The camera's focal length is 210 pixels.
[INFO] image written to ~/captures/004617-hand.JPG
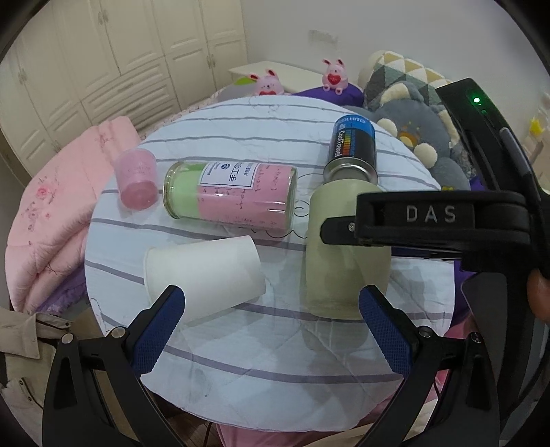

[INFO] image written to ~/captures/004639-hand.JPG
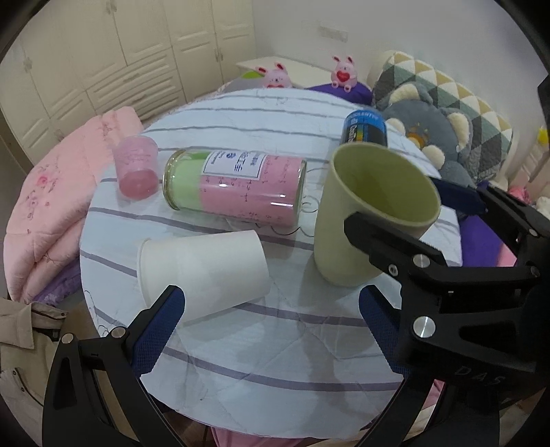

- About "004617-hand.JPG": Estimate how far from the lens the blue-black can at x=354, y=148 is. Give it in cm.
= 20.8
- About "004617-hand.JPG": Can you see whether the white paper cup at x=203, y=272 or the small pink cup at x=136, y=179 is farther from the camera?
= small pink cup
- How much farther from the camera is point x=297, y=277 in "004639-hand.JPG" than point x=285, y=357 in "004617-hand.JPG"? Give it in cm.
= 3.0
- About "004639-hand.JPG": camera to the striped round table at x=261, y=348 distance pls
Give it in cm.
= 14.8
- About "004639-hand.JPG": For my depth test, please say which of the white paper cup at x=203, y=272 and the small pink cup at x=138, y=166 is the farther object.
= small pink cup
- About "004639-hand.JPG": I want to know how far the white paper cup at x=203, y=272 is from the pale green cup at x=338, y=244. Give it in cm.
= 8.7
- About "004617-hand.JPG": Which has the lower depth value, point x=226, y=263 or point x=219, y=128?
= point x=226, y=263
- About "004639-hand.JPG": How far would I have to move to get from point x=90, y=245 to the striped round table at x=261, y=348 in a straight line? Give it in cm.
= 25.0
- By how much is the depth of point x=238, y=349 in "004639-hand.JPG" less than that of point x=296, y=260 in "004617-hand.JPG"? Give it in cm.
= 5.7
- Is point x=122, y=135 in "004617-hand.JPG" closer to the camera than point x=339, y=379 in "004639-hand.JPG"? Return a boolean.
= false
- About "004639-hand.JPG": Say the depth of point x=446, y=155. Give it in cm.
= 51.3
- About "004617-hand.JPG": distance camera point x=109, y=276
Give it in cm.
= 20.0
